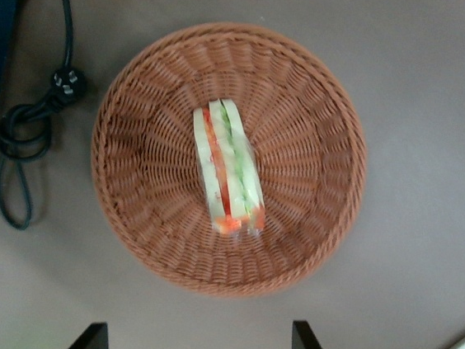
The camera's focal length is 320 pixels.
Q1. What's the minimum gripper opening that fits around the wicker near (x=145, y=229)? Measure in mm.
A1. I'd say 291 millimeters.

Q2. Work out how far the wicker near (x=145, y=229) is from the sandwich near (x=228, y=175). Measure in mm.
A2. Somewhere around 152 millimeters.

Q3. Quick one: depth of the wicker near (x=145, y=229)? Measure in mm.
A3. The depth is 383 millimeters.

